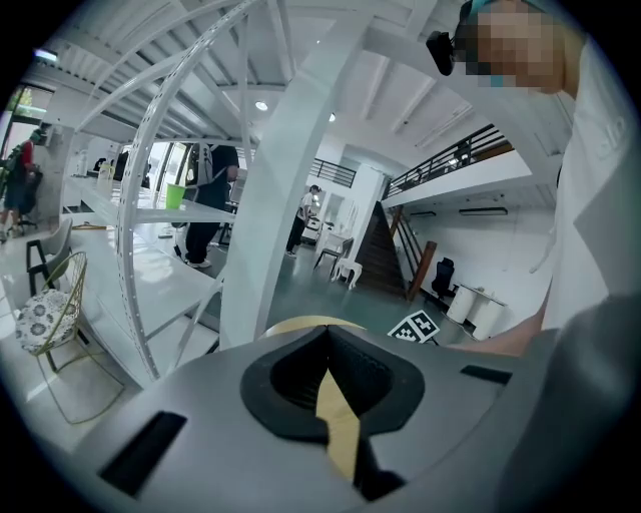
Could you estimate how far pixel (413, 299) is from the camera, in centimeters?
The camera is 286.2 cm from pixel (413, 299).
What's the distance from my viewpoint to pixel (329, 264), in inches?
That's 145.6 in.
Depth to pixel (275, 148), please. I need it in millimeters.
It's about 564 mm away.
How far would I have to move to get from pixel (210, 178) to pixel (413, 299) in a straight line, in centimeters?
About 383.4 cm.
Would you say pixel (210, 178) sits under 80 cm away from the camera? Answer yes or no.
No.
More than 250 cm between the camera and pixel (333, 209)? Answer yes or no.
Yes.
